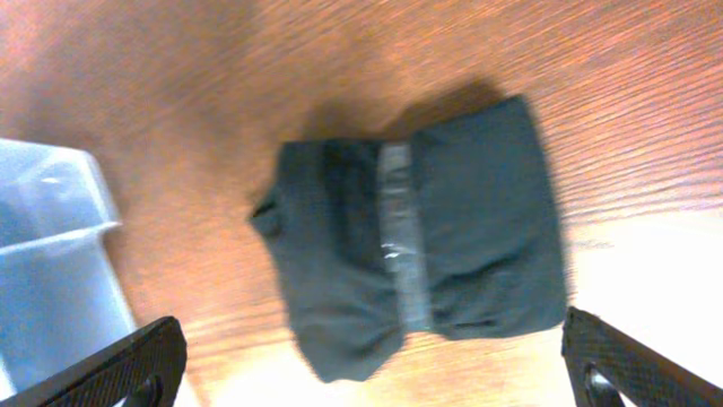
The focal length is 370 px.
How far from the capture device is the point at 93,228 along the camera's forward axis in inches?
11.14

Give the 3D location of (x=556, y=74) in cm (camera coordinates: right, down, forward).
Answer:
(10.1, -6.5, 18.5)

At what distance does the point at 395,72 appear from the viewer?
0.209 metres

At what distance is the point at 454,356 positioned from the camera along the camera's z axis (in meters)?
0.215

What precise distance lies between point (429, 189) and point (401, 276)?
0.150ft

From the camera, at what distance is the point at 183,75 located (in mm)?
251

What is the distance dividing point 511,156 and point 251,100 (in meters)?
0.162

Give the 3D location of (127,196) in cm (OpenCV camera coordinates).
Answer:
(-17.6, -0.5, 27.6)

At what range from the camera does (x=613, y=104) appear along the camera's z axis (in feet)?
0.588

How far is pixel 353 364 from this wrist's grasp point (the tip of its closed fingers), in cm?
12.5

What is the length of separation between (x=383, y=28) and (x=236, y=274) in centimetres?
18.4

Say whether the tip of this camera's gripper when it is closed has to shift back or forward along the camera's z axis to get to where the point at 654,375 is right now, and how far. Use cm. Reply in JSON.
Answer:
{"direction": "back", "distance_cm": 3.2}

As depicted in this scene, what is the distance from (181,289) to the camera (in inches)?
10.62

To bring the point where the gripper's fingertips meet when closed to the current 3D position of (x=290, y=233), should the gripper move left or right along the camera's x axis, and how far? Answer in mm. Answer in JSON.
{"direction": "left", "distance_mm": 36}

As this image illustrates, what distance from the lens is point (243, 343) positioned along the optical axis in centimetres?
25.8

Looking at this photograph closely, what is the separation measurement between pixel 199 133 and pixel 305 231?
0.390 feet

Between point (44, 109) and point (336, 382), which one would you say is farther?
point (44, 109)

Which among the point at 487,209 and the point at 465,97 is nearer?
the point at 487,209

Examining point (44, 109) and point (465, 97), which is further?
point (44, 109)

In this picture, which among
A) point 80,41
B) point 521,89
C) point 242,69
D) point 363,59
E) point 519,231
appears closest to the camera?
point 519,231

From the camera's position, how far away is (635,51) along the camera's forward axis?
17.5 centimetres

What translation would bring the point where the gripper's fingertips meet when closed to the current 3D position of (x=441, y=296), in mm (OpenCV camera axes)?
(41, 12, 87)

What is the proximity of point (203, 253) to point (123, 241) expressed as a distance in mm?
75

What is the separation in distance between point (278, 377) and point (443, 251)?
6.11 inches

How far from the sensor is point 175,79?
0.254 m

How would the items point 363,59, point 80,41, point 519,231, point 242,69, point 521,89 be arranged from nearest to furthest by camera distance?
point 519,231 → point 521,89 → point 363,59 → point 242,69 → point 80,41

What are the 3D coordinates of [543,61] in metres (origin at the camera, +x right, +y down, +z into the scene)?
(0.095, -0.072, 0.186)
